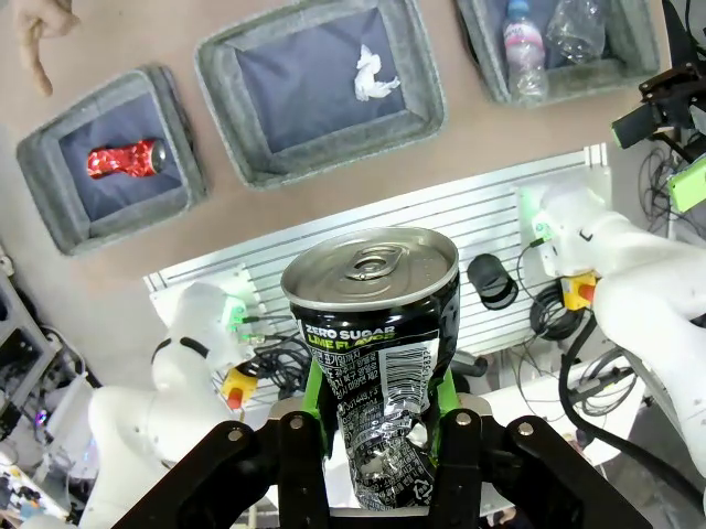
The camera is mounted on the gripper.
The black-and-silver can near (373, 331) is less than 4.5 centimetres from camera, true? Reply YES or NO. NO
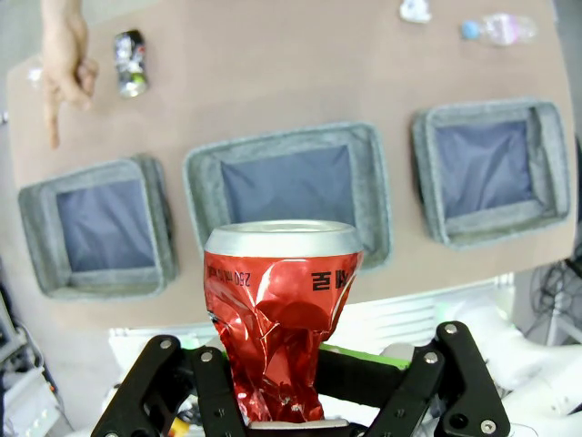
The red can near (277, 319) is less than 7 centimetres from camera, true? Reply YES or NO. NO
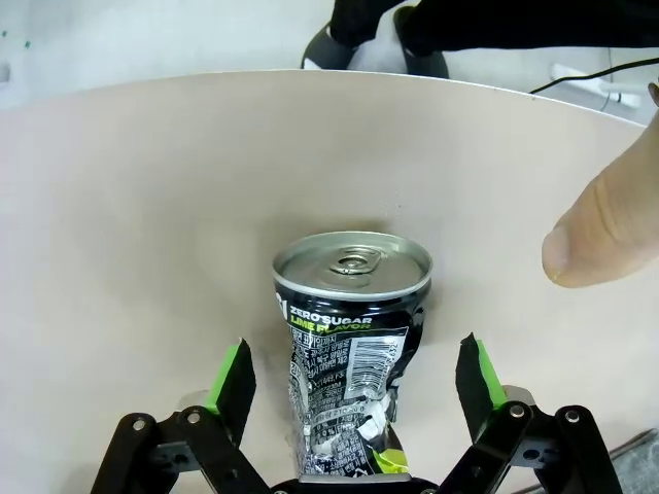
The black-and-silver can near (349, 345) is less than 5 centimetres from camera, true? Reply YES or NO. NO
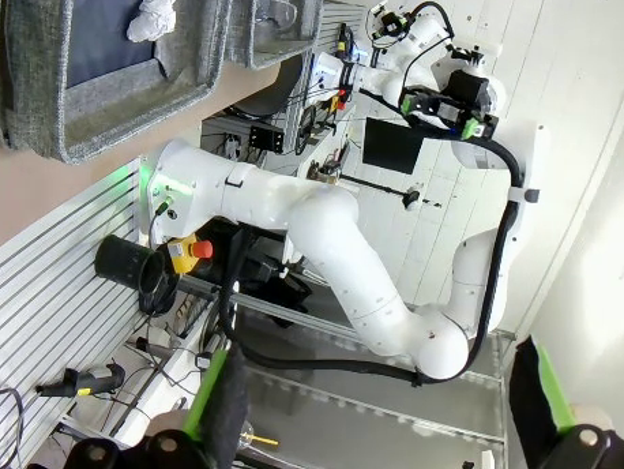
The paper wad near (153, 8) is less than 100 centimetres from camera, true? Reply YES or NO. YES
